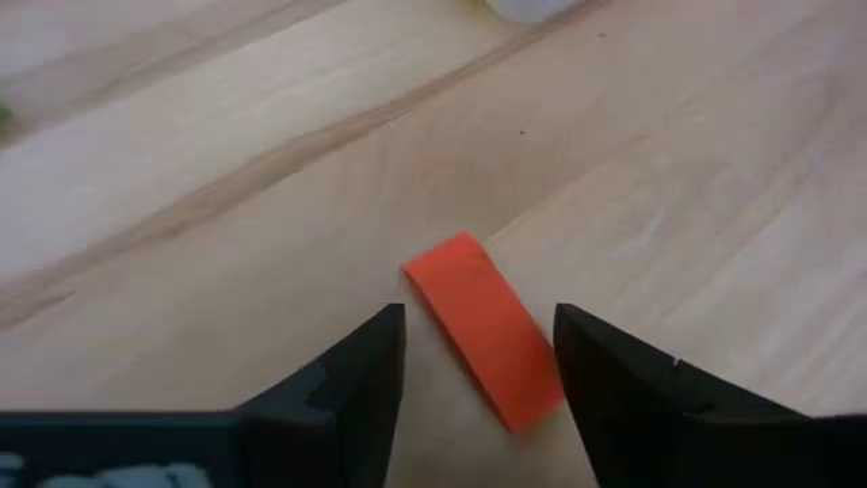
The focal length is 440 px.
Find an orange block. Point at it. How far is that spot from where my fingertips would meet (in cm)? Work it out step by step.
Where the fingertips would meet: pixel (477, 322), depth ~ 10.9 cm
Orange block: pixel (482, 316), depth ~ 10.7 cm
Ahead = object depth - fingertip depth = 10.7 - 10.9 = -0.2 cm
Right of the fingertips ~ 0.1 cm
Down from the fingertips ~ -0.2 cm
Total distance = sqrt(ahead**2 + right**2 + down**2) = sqrt((-0.2)**2 + 0.1**2 + (-0.2)**2) = 0.3 cm
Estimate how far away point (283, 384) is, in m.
0.07
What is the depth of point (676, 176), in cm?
13.2
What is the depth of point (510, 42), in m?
0.14
